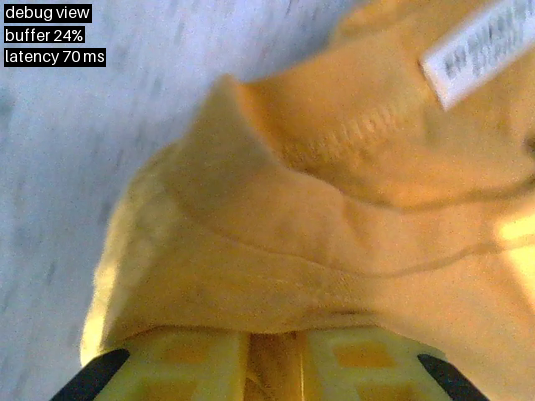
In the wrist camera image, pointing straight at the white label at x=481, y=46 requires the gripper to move up.
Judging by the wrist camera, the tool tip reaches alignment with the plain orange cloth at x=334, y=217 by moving up.
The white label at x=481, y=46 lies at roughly 9.8 centimetres from the camera.
